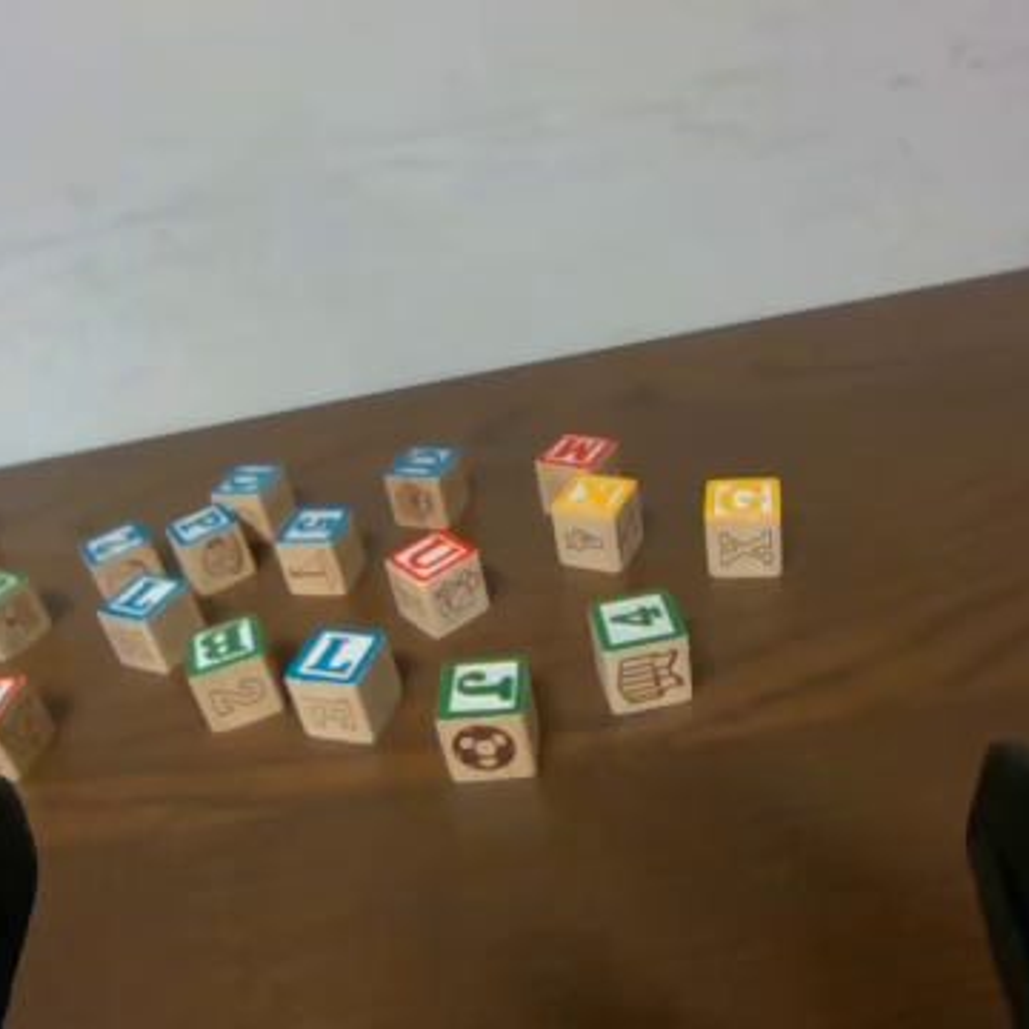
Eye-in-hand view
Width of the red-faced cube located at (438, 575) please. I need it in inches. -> About 1.6 in.
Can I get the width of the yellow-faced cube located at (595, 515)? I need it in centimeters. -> About 3.9 cm.
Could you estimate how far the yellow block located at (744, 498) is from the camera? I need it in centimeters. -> About 38.5 cm.
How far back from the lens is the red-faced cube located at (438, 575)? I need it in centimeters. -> About 38.3 cm.
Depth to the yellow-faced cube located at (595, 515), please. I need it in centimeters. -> About 39.7 cm.
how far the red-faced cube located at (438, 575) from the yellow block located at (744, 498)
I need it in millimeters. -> About 131 mm.
